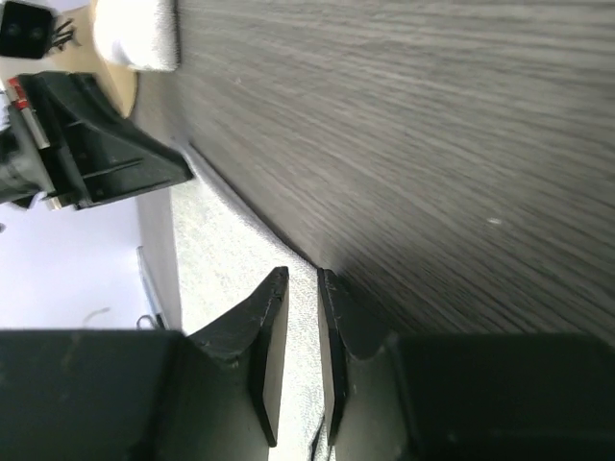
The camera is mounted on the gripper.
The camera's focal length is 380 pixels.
Question: Tell me whether point [513, 193] is closer to the camera than point [249, 265]. Return a boolean.
Answer: True

Question: Give me the depth of point [149, 304]. Measure in cm. Reply in plain English.
Answer: Depth: 79.2 centimeters.

Question: How far away does point [575, 41] sit from the point where this was shot in cm? Reply in plain English.
Answer: Close to 6.6 centimeters.

Question: Which of these two is further from the camera: point [365, 83], point [463, 364]? Reply in plain English.
Answer: Point [365, 83] is farther.

Question: Distance of point [364, 79] from the lens in cm? Reply in plain English.
Answer: It's 11.4 centimeters away.

Question: distance between point [463, 364] and point [513, 193] in cm? Reply in plain English.
Answer: ~6.1 centimeters

Question: Distance, point [365, 83] to point [575, 41] in cm? Reply in plain English.
Answer: Roughly 5.8 centimeters in a straight line.

